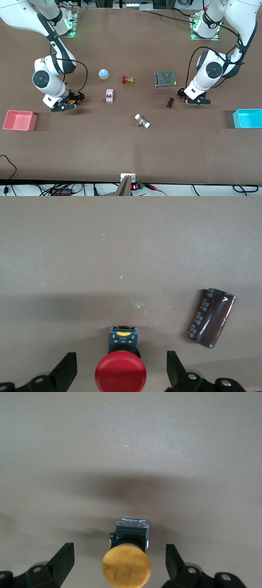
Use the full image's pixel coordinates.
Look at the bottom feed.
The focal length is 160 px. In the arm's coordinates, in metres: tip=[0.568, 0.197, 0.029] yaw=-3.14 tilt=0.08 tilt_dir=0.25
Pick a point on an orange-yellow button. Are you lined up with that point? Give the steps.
Orange-yellow button: pixel (125, 567)
Where the gripper would land: (121, 547)
Gap right in the picture ≈ 0.009 m
Gap up in the picture ≈ 0.007 m (as if seen from straight overhead; perspective puts the point's pixel below the landing spot)
Picture right, in the arm's axes = (cos(yaw), sin(yaw)) = (cos(-3.14), sin(-3.14)) = (-1.000, -0.002)
Picture up, in the arm's axes = (-sin(yaw), cos(yaw)) = (0.002, -1.000)
Move = gap right × picture right + gap up × picture up = 0.009 × (-1.000, -0.002) + 0.007 × (0.002, -1.000) = (-0.009, -0.007) m
Target = tip + move = (0.568, 0.197) + (-0.009, -0.007) = (0.559, 0.190) m
Length of the move = √((-0.009)² + (-0.007)²) = 0.011 m
Lined up (within 0.02 m)? 0.011 < 0.02, so yes
